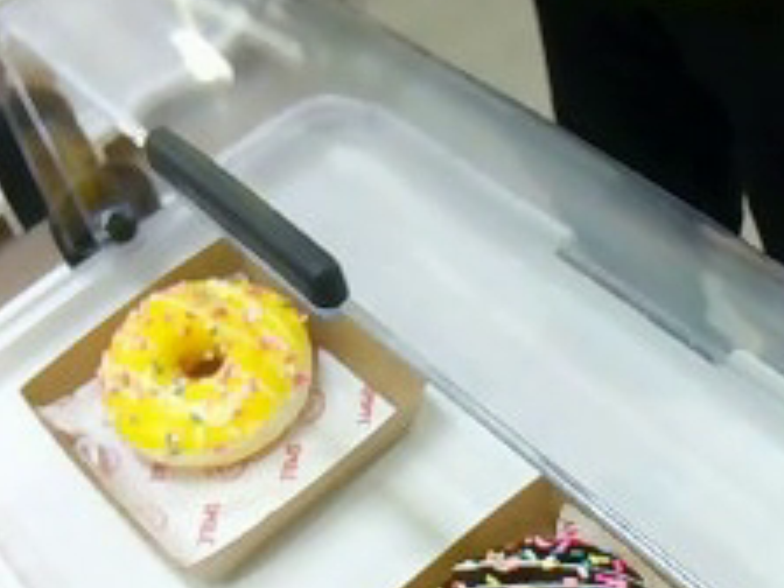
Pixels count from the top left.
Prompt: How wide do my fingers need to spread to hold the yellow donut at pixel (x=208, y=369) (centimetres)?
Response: about 9.3 centimetres

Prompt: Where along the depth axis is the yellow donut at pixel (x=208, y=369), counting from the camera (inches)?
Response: about 21.0 inches

